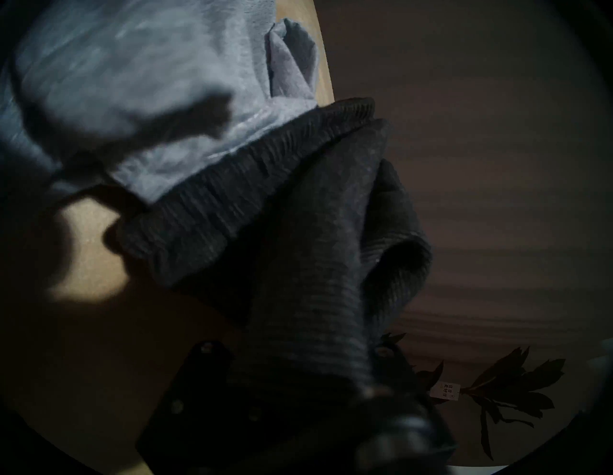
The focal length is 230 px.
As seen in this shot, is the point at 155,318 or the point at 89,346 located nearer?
the point at 89,346

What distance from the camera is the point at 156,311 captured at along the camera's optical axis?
0.091 metres

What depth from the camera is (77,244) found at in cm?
6.5

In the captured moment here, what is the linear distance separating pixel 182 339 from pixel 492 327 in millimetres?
1284

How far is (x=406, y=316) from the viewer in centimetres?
109.3

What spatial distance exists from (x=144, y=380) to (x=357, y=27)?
85.6 cm

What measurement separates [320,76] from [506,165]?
701 millimetres

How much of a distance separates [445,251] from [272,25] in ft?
3.029

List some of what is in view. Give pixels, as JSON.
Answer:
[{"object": "grey shorts", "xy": [139, 82]}, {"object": "black shorts", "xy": [298, 232]}]

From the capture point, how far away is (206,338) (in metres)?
0.114

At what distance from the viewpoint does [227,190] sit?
7.5cm

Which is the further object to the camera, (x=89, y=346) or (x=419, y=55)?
(x=419, y=55)

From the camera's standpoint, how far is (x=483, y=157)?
62.3 centimetres

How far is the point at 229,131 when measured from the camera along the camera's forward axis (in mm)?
72

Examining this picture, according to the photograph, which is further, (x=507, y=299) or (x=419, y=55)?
(x=507, y=299)

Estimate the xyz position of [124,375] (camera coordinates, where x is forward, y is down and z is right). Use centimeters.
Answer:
(7.7, 5.5, -7.0)

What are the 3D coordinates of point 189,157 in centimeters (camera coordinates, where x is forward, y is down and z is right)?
(6.8, -2.4, -3.5)

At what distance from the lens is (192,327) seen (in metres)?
0.107
